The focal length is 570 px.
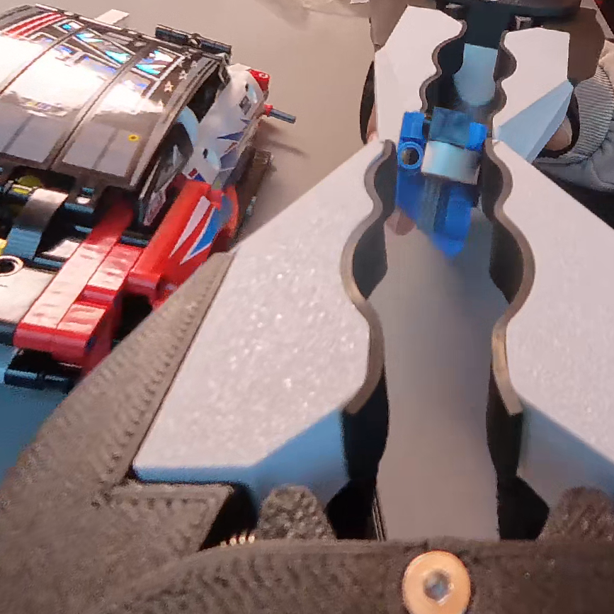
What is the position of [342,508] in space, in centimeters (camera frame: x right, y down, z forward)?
(1.4, 6.0, 19.3)

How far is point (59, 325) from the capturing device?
164mm

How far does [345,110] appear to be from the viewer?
1.241ft

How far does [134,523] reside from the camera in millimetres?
69

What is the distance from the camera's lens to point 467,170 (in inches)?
5.28

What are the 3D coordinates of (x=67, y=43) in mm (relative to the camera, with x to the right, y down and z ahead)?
(-84, -97, 217)

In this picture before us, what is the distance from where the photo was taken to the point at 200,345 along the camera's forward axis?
8.6 centimetres

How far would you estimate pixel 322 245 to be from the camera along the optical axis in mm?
98

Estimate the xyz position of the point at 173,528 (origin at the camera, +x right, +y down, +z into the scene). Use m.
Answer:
(-0.012, 0.021, 0.068)

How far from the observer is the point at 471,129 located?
137 mm

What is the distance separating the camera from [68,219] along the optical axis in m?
0.189

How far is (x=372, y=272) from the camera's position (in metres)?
0.107
